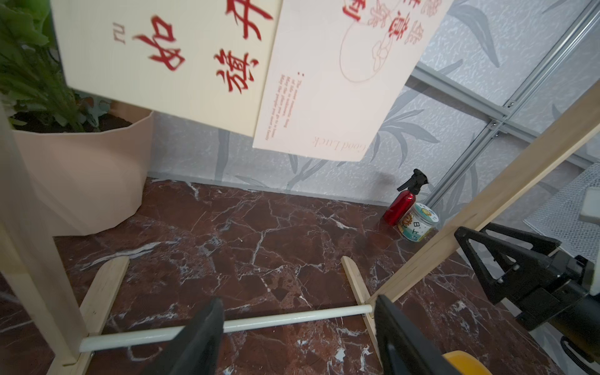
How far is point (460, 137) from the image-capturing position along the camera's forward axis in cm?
71.0

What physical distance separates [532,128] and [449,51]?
373 mm

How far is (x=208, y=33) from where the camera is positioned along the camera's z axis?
100mm

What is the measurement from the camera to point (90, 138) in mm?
238

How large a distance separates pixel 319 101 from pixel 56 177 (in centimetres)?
32.1

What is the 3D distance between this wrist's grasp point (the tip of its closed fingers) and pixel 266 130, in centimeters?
9.6

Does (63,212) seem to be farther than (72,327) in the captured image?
Yes

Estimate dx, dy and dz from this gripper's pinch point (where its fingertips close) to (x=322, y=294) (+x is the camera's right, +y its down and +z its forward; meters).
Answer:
(0.045, 0.144, 0.308)

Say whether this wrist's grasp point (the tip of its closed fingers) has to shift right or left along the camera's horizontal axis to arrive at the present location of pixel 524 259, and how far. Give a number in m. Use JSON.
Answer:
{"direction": "right", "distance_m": 0.224}

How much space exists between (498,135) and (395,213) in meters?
0.428

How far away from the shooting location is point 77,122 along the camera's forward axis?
294mm

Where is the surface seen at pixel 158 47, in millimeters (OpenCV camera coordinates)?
(-65, -60, 97)

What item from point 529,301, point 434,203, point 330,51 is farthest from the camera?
point 434,203

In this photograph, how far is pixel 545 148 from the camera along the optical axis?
22.0 centimetres

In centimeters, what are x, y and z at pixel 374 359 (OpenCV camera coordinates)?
(12.7, 27.0, 34.9)

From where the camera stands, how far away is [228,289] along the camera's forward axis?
1.148 feet

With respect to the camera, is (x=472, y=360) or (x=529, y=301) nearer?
(x=529, y=301)

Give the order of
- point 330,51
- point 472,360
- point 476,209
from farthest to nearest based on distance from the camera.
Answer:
point 472,360
point 476,209
point 330,51

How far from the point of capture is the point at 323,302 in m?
0.393

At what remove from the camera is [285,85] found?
0.125m

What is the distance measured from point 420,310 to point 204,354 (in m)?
0.526

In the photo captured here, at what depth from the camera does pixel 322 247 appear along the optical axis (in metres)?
0.495

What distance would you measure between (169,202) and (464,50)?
2.556ft

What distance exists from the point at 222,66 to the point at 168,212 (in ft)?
1.288

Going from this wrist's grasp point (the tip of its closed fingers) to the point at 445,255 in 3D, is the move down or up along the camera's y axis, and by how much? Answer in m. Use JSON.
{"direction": "down", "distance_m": 0.042}

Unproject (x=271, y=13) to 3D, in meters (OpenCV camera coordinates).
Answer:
(-0.014, -0.080, 0.104)

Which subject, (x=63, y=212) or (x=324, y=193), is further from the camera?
(x=324, y=193)
